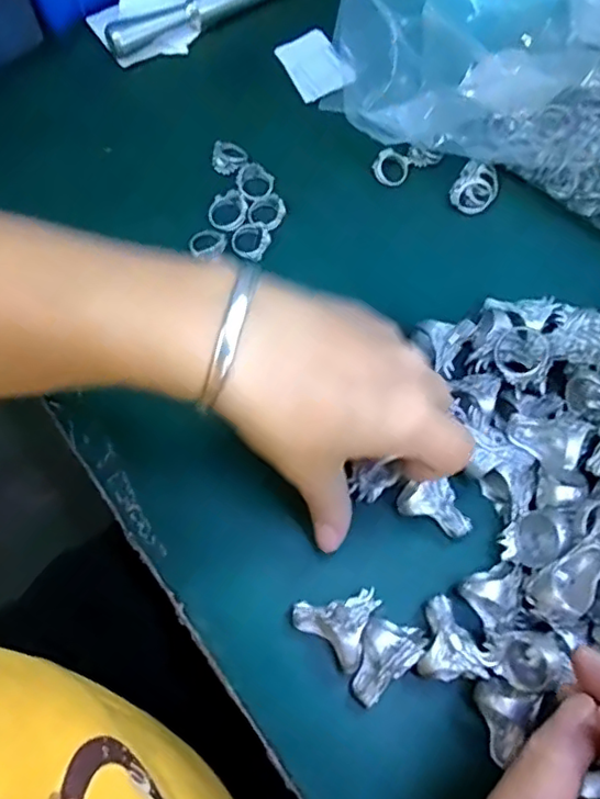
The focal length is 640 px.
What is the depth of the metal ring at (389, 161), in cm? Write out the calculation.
Opposite edges: (374, 160), (407, 177)
Physical span ≈ 2.3 cm
Span in pixels = √((407 − 374)² + (177 − 160)²) = 37 px
Depth = focal length × physical span ÷ span in pixels = 640 × 2.3 ÷ 37 = 39.8 cm
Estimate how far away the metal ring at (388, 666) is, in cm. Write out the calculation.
Opposite edges: (391, 621), (367, 708)
Physical span ≈ 4.1 cm
Span in pixels = √((391 − 367)² + (708 − 621)²) = 90 px
Depth = focal length × physical span ÷ span in pixels = 640 × 4.1 ÷ 90 = 29.2 cm
